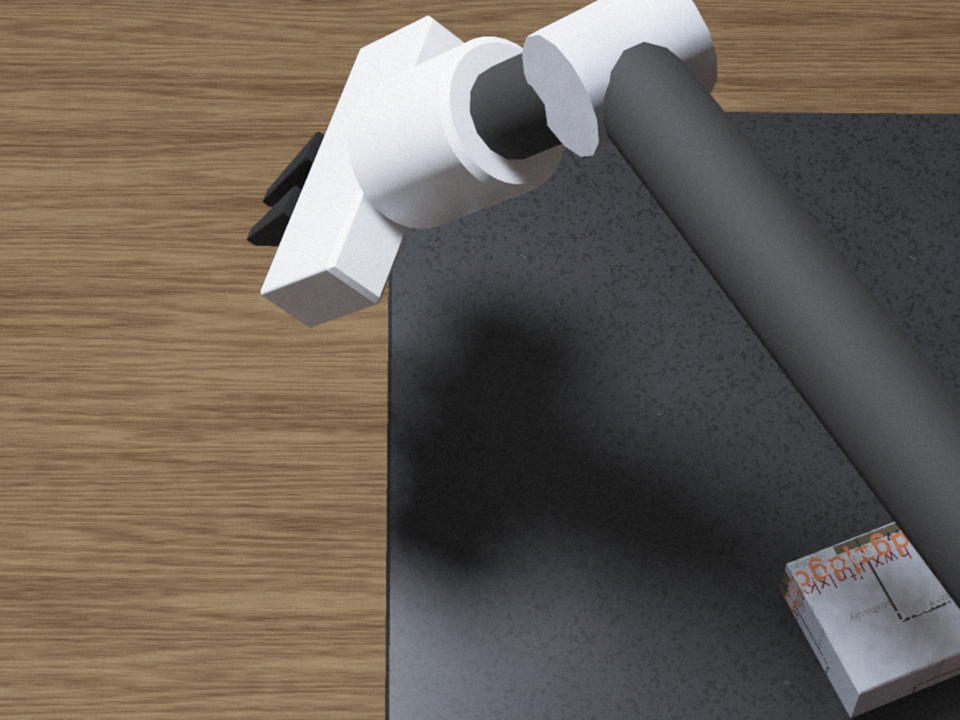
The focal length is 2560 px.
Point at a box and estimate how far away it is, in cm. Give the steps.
Position in the image: (874, 618)
Edges: (839, 543), (919, 689)
Span in the image = √((919 - 839)² + (689 - 543)²) = 166 px
Real span ≈ 7.5 cm
Depth = focal length × real span / span in the image = 2560 × 7.5 / 166 = 115.7 cm
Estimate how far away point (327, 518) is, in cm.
227.1
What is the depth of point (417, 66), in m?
1.06
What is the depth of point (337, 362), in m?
2.36
